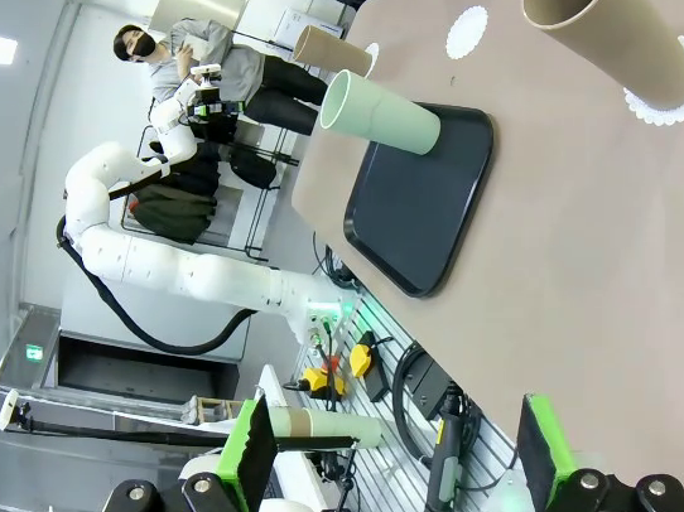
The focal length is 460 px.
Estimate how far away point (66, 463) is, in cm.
298.1
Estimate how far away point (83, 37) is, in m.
3.021
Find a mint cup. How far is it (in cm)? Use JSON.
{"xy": [359, 109], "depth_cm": 56.9}
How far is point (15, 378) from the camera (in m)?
3.191
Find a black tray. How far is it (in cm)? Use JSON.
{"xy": [412, 203], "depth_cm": 67.6}
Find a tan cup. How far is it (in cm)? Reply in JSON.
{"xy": [591, 8], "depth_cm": 23.3}
